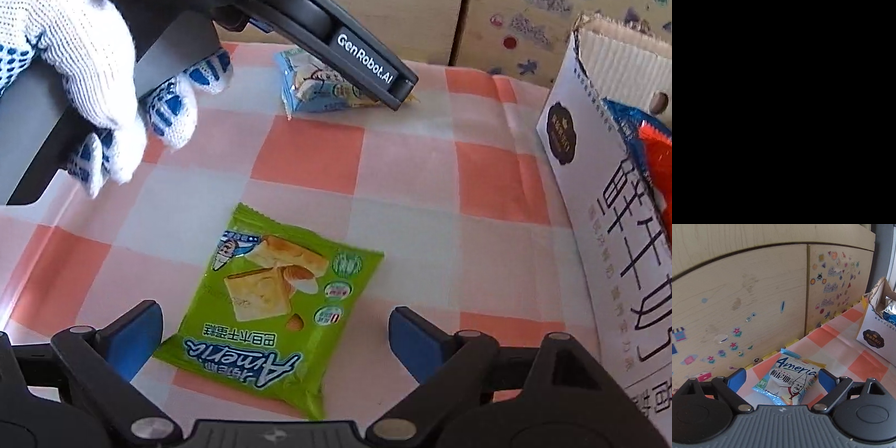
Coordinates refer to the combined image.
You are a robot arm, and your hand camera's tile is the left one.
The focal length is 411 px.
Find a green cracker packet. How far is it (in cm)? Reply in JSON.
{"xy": [270, 312], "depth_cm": 15.8}
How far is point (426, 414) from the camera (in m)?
0.060
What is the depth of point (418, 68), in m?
0.277
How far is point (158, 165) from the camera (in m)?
0.220
